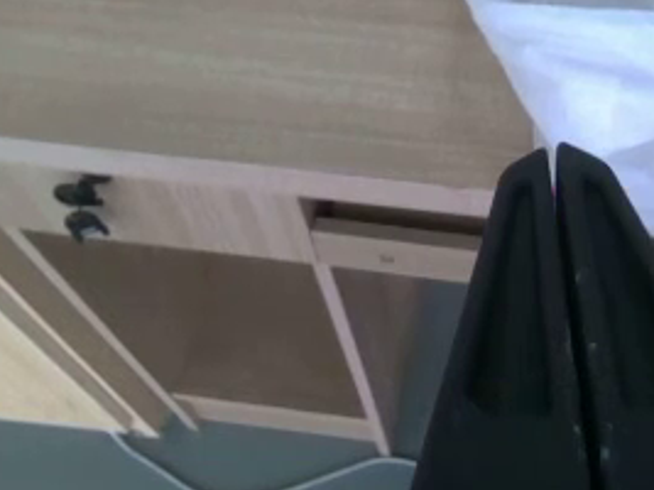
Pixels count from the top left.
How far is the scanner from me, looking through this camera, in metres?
Scanner not visible
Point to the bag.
596,64
